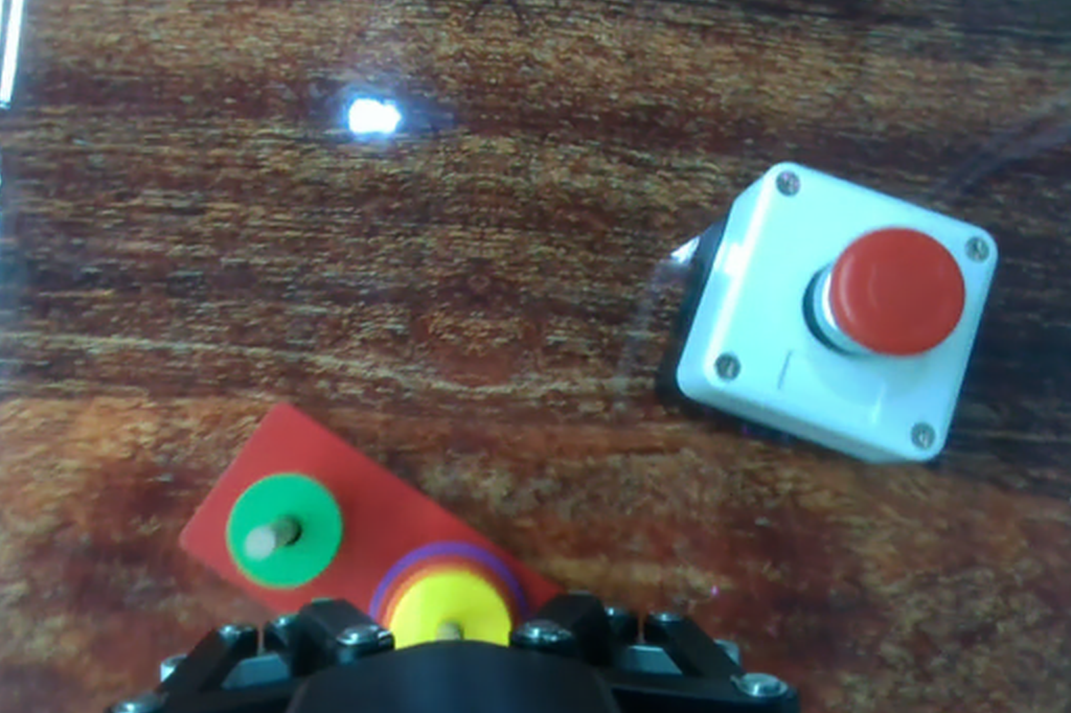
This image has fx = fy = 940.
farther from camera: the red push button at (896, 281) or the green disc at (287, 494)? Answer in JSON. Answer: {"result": "green disc"}
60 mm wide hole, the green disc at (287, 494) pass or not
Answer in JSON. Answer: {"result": true}
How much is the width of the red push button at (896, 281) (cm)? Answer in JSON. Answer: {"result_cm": 3.3}
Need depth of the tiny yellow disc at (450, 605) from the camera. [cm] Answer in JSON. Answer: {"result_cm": 27.2}
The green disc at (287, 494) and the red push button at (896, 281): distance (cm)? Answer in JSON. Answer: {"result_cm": 17.8}
